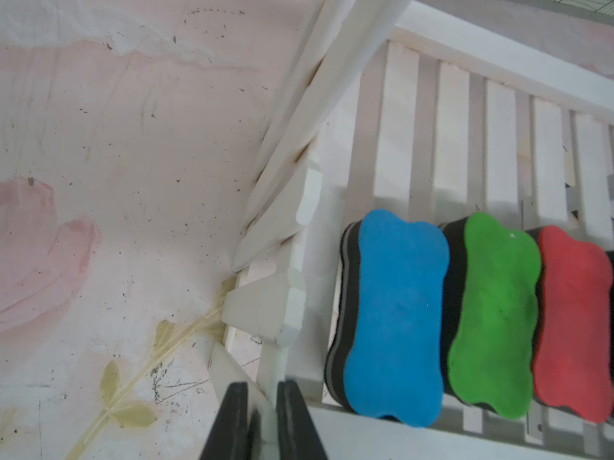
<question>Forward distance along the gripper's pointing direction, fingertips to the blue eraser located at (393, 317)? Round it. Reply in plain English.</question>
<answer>The fingertips would draw even with the blue eraser located at (393, 317) after a forward move of 3 centimetres.</answer>
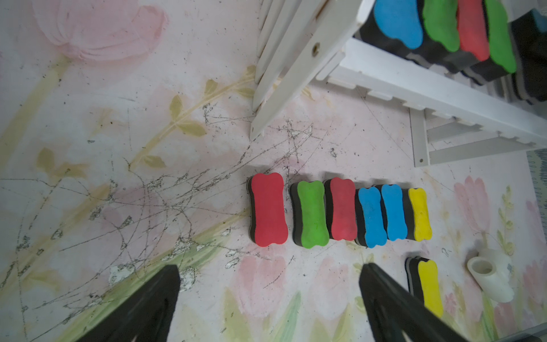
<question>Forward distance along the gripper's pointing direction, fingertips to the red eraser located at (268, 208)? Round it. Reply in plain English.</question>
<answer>The fingertips would draw even with the red eraser located at (268, 208) after a forward move of 10 centimetres.</answer>
